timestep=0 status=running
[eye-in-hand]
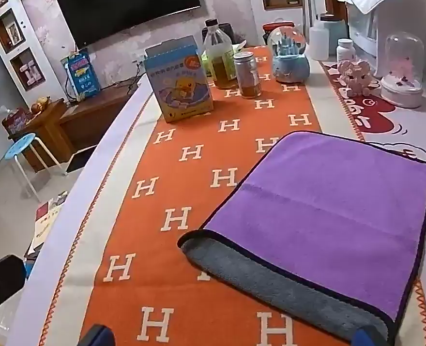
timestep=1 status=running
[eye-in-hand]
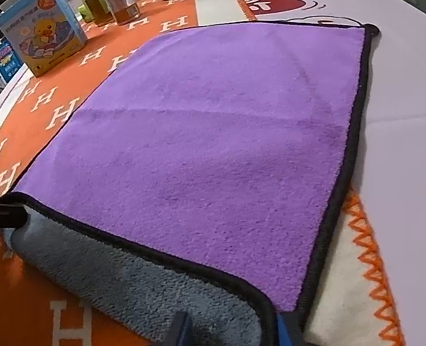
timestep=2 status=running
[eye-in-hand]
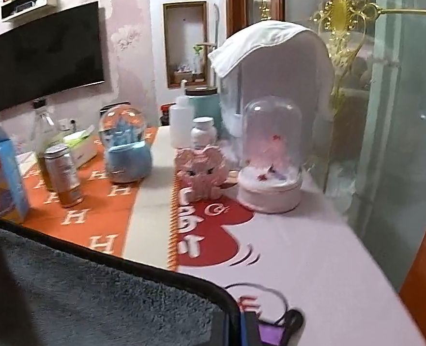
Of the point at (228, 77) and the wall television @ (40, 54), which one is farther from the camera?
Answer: the wall television @ (40, 54)
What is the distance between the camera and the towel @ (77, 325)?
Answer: 14.5 cm
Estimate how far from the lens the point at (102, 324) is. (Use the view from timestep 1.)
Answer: 14.7 cm
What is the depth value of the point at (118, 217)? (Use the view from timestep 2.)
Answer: 46.9 cm
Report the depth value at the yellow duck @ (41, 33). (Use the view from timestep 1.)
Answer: 46.9 cm
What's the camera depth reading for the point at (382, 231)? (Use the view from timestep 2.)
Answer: 50.7 cm
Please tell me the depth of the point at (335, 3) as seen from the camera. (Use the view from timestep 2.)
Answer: 46.0 cm
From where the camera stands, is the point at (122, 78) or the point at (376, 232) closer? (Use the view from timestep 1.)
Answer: the point at (376, 232)
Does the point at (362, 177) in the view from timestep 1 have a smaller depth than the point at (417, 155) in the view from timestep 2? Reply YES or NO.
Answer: YES
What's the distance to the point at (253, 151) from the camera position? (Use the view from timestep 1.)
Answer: 19.1 cm
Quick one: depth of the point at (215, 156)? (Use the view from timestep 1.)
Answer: 19.7 cm
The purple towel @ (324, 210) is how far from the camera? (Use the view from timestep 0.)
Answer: 39.4 cm
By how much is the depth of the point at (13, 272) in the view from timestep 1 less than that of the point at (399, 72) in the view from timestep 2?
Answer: 17.5 cm
